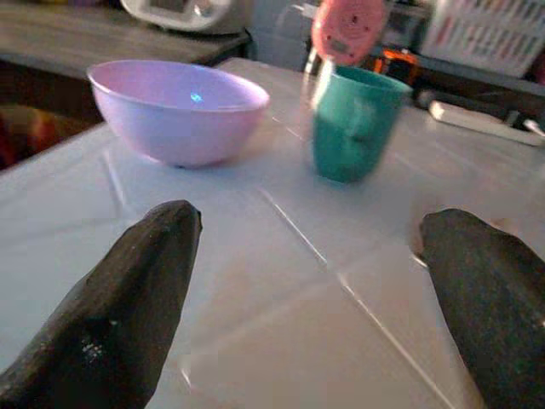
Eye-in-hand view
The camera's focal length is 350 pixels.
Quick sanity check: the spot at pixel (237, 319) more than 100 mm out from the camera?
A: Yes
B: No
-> A: Yes
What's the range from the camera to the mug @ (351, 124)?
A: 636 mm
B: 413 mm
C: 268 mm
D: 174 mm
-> C: 268 mm
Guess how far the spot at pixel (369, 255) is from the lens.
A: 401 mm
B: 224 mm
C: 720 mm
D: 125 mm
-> B: 224 mm
